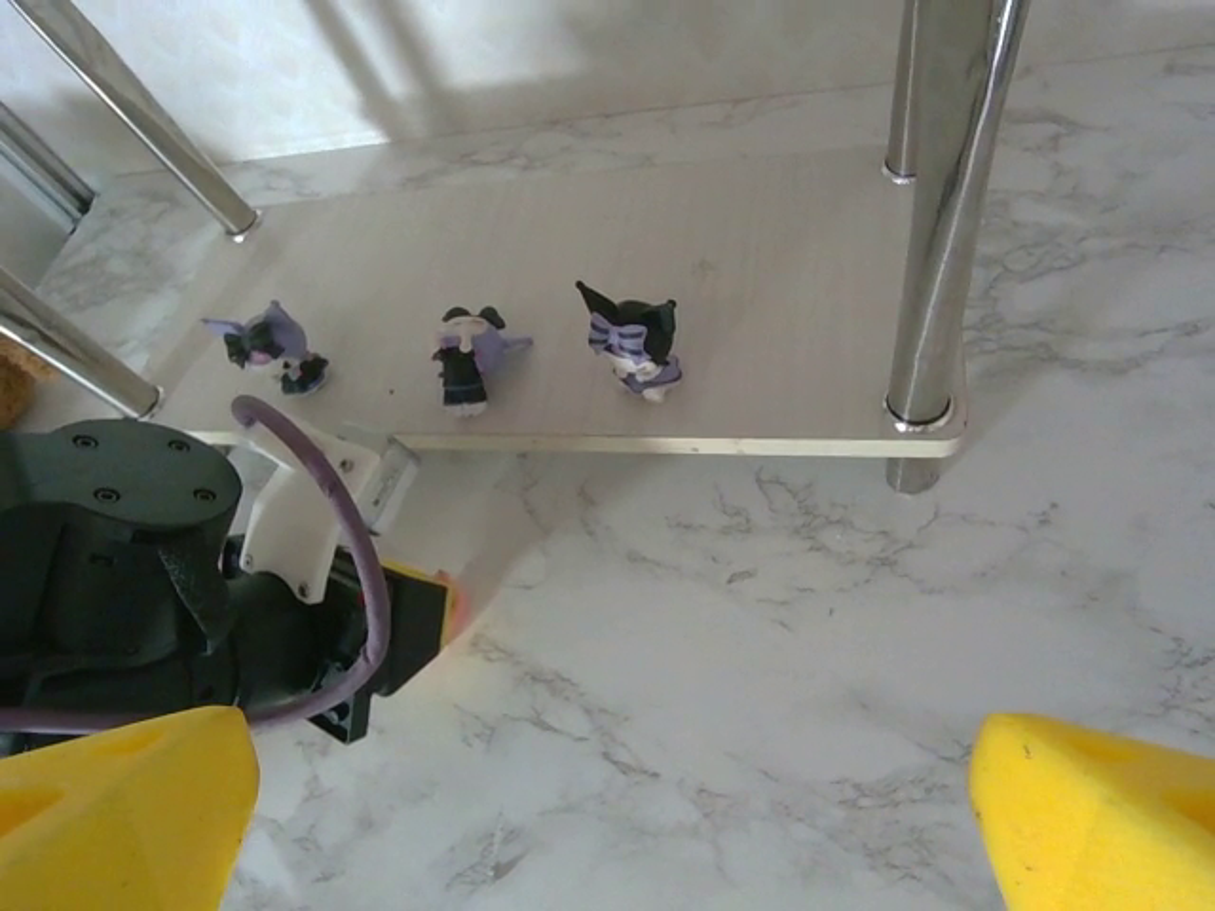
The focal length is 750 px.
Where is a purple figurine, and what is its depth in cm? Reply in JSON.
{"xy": [268, 346], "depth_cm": 39.9}
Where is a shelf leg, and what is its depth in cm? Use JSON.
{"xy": [969, 38], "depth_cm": 18.6}
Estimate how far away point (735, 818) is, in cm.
33.2
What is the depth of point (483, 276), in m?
0.45
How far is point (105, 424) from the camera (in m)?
0.24
